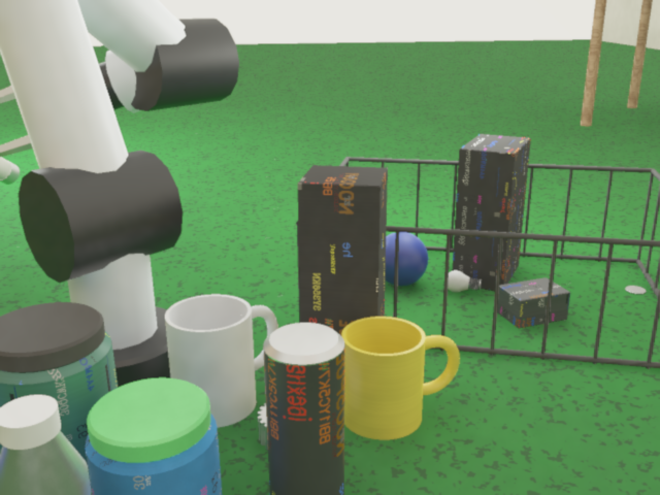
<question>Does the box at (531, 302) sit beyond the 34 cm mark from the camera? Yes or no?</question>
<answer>yes</answer>
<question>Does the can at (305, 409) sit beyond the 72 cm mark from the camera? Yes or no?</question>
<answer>no</answer>
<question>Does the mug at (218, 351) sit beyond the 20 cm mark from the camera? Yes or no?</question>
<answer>yes</answer>
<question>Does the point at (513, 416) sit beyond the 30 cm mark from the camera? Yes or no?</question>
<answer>yes</answer>
